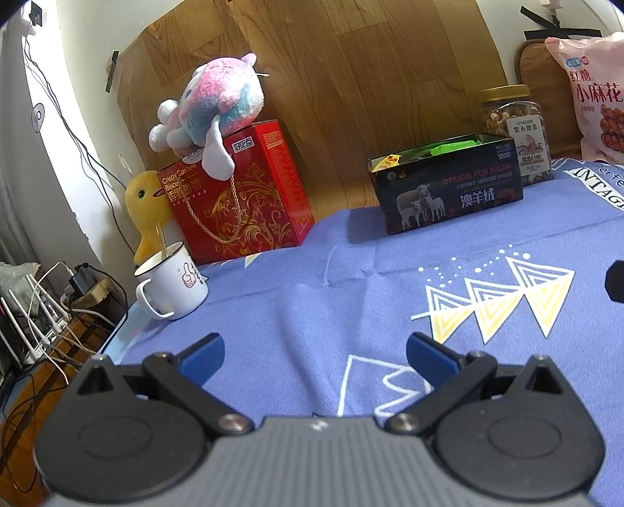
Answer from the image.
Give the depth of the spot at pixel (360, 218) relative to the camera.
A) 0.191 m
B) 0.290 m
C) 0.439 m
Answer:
C
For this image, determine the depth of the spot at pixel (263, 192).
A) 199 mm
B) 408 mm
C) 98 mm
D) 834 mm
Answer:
B
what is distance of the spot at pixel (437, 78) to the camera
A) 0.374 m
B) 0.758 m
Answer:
A
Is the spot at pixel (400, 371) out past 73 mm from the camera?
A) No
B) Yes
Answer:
B
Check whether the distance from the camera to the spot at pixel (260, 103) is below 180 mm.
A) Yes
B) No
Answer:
B
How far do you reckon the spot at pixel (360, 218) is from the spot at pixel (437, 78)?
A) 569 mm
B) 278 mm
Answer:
B
